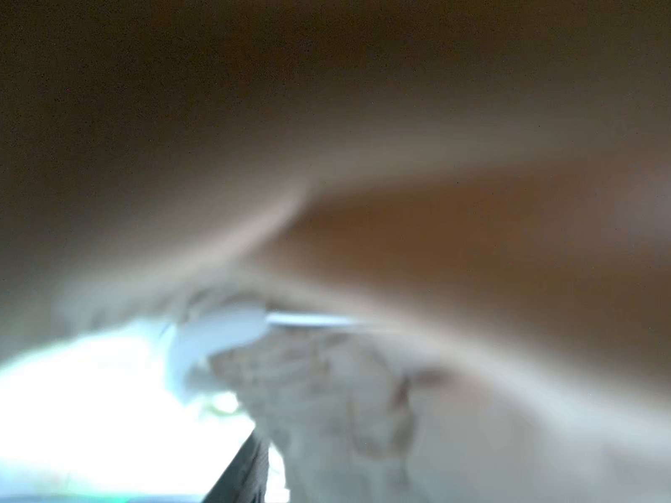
estimated depth of the spot at pixel <271, 447> (millimetres)	85
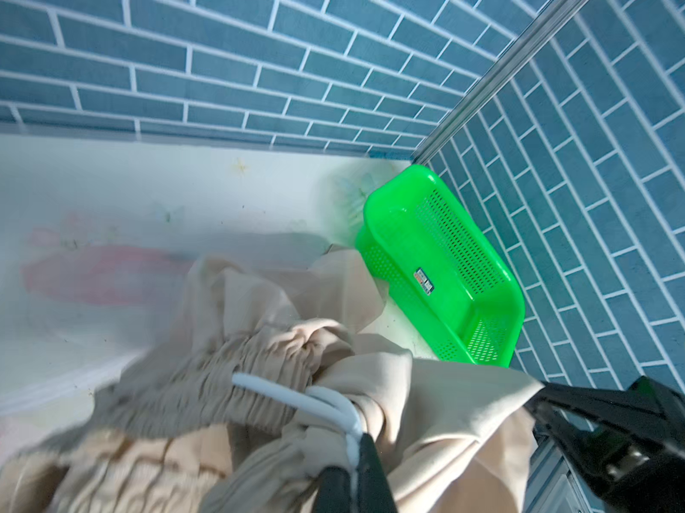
estimated depth of the spot at pixel <37, 121> (millimetres)	383
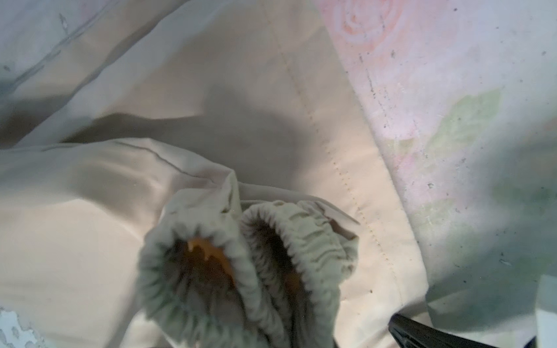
estimated depth of the spot at pixel <272, 316> (millimetres)	75
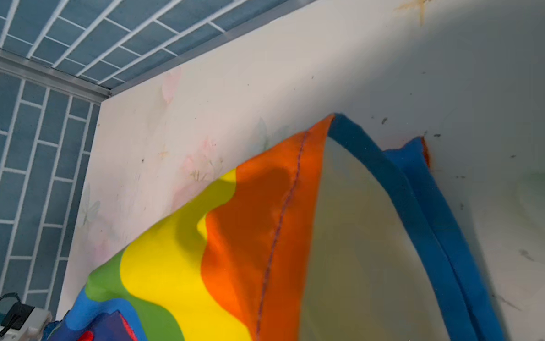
estimated depth of the spot at pixel <40, 113> (millimetres)	626
